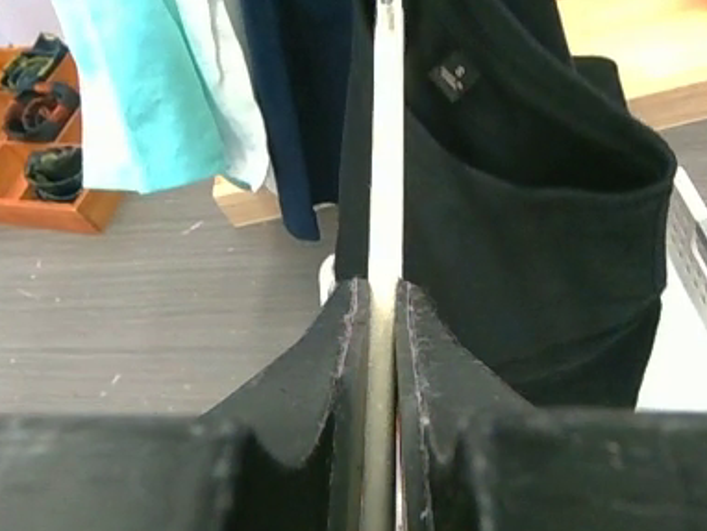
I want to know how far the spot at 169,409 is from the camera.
0.667 meters

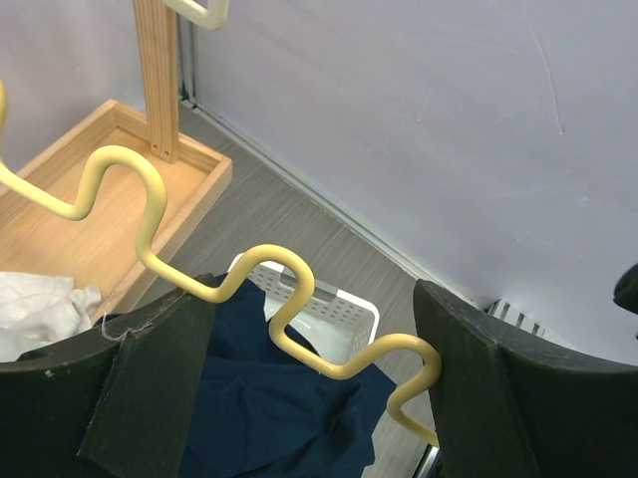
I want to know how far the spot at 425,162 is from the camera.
0.590 meters

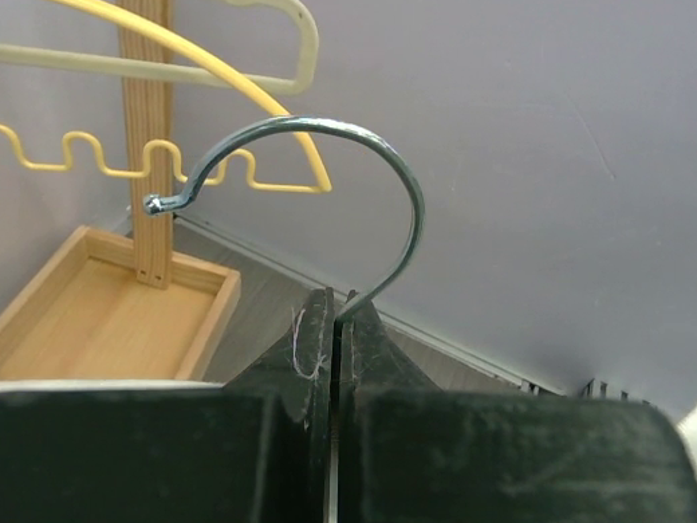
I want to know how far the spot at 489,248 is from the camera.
0.686 meters

